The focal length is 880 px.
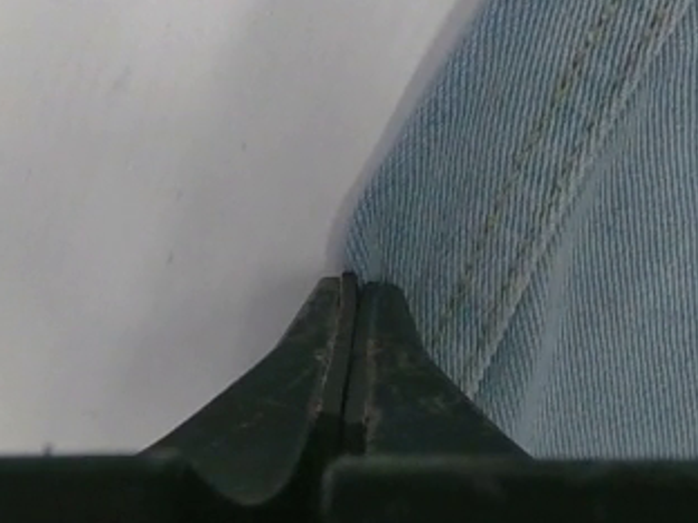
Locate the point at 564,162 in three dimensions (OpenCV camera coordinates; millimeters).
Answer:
(34, -16, 135)

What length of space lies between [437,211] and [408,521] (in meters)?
0.112

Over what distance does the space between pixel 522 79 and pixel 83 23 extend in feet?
0.231

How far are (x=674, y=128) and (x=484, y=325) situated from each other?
44 millimetres

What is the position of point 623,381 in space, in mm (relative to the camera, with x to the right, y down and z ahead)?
(47, 20, 149)

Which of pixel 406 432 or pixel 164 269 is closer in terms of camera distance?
pixel 406 432

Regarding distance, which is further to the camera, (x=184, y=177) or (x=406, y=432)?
(x=184, y=177)

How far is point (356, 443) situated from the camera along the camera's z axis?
0.271ft

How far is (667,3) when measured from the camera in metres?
0.124

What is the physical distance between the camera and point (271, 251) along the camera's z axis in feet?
0.498

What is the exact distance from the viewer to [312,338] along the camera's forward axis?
0.113 meters

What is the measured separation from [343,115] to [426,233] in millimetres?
24

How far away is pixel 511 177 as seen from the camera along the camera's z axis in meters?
0.138

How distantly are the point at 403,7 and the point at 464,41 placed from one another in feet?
0.036

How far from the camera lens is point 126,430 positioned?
6.61 inches

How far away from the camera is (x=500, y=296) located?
0.144 m

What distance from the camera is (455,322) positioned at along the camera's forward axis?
14.7 centimetres

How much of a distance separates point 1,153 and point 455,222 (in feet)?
0.254

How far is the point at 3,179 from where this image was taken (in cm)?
15.2

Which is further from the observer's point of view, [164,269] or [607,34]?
[164,269]

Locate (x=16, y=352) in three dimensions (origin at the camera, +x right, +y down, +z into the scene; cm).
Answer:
(-6.0, 1.6, 16.4)

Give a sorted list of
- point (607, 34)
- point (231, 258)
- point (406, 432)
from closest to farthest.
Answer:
point (406, 432), point (607, 34), point (231, 258)

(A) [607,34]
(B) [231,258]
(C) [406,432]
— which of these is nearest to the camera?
(C) [406,432]
